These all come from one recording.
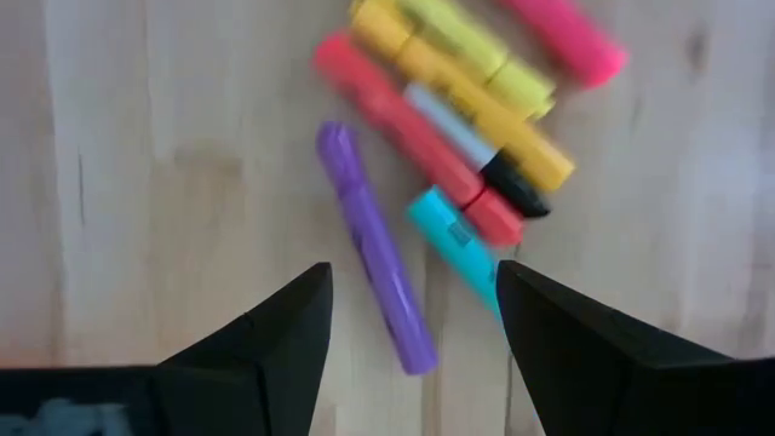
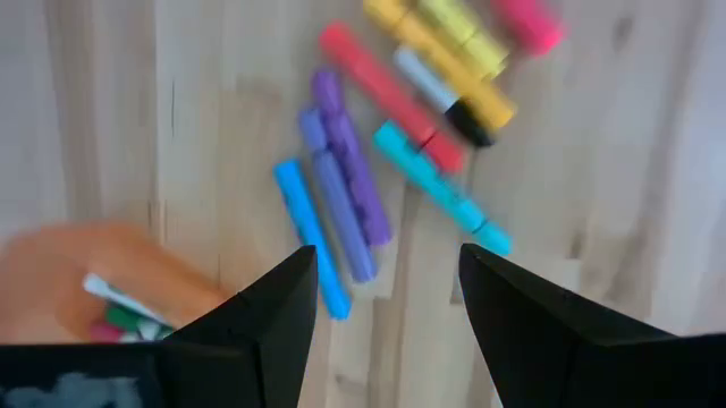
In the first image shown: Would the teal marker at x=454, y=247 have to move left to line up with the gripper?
yes

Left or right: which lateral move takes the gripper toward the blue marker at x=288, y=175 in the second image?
left

